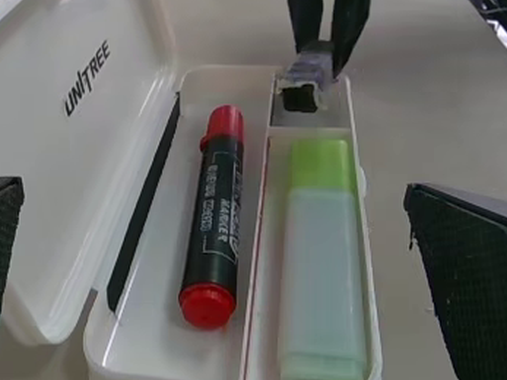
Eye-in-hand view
Estimate depth: the lid at (320, 162). 24.0 cm
I need the width of the lid at (320, 162). 2.5 cm
